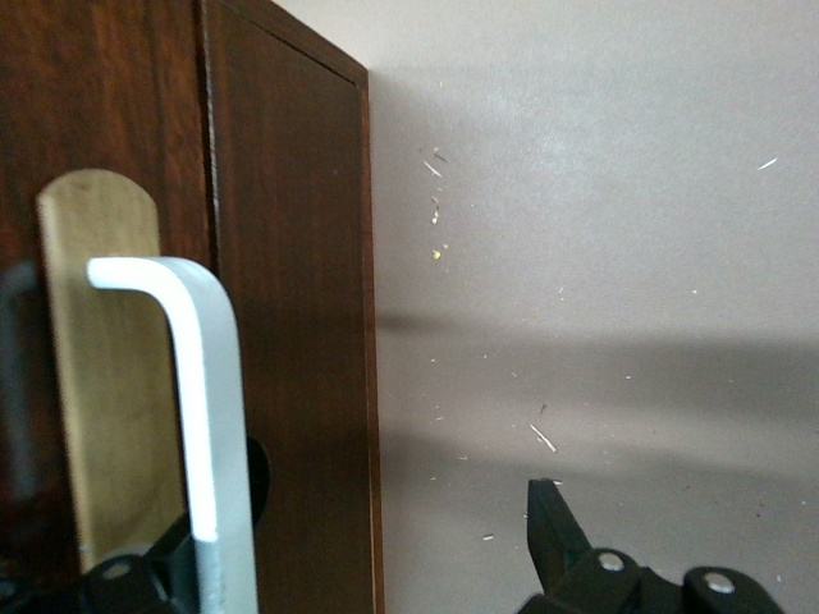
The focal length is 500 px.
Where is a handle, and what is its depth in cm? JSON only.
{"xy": [195, 301], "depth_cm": 11.0}
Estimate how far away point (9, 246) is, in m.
0.10
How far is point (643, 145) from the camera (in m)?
0.21
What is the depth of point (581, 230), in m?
0.22
